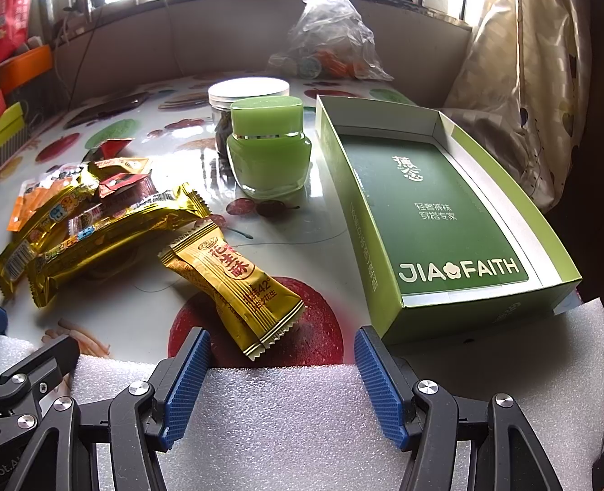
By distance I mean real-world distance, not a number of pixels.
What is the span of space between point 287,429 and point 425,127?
0.32 m

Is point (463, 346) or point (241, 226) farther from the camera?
point (241, 226)

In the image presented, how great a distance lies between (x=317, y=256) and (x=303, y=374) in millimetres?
71

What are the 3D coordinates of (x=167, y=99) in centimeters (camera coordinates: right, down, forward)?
(-22.0, -25.0, 38.5)

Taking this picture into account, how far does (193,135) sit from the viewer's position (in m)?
0.27

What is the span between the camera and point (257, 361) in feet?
0.38

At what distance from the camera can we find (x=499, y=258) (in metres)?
0.16

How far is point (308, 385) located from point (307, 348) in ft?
0.07

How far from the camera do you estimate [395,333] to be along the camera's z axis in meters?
0.11

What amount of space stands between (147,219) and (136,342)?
0.243ft

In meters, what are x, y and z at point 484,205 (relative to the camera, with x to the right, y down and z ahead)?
(0.159, -0.036, 0.204)

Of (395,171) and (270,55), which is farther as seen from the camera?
(270,55)

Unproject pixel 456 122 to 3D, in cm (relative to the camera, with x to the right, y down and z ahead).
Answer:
(36.3, -28.7, 53.2)

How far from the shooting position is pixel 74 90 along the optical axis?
45.3 cm

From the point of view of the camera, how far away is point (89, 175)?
0.596 feet

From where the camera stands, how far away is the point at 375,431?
9.0cm

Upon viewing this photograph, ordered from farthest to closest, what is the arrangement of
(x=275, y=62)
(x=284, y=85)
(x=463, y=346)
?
(x=275, y=62) → (x=284, y=85) → (x=463, y=346)

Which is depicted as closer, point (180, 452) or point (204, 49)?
point (180, 452)

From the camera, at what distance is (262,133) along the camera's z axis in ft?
0.52

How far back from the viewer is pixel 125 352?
0.363ft

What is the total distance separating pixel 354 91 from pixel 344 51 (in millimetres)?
97

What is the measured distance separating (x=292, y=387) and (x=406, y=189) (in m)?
0.17

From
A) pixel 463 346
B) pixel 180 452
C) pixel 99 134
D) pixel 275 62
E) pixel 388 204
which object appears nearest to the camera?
pixel 180 452
